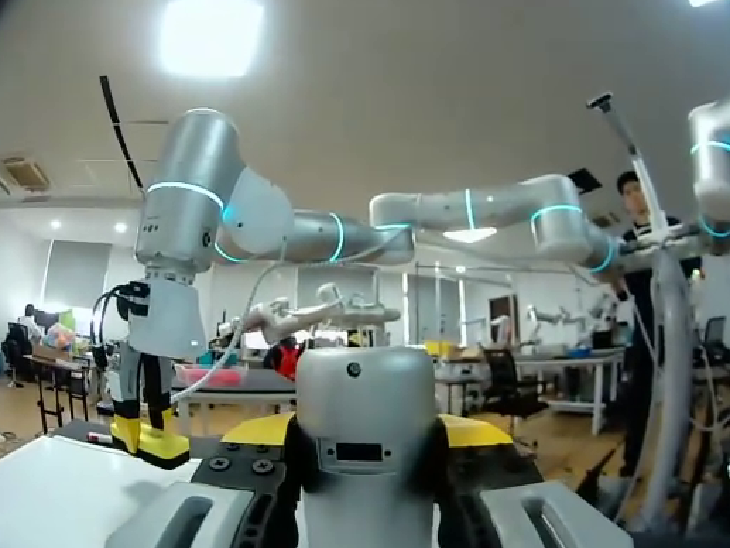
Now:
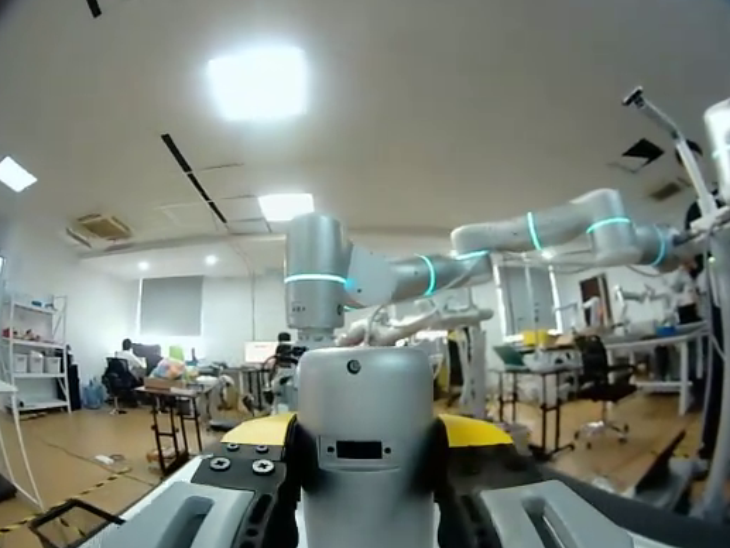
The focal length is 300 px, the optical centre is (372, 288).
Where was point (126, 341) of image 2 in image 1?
[29, 306]
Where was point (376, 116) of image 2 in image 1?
[314, 95]
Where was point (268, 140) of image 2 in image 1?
[200, 102]
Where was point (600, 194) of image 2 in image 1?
[552, 178]
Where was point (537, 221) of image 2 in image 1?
[475, 198]
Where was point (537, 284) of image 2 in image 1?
[445, 296]
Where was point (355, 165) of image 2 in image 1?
[280, 145]
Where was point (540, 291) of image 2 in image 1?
[447, 304]
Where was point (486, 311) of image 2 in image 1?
[393, 312]
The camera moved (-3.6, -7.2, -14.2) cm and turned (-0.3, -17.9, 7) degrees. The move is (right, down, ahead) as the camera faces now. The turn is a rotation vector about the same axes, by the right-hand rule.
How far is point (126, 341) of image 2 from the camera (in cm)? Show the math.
Match in image 1: (29, 306)
Lens distortion: too large to triangulate
Estimated depth ≈ 373.5 cm
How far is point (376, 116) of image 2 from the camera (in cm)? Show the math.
Match in image 1: (314, 95)
Lens distortion: too large to triangulate
Estimated depth ≈ 203.0 cm
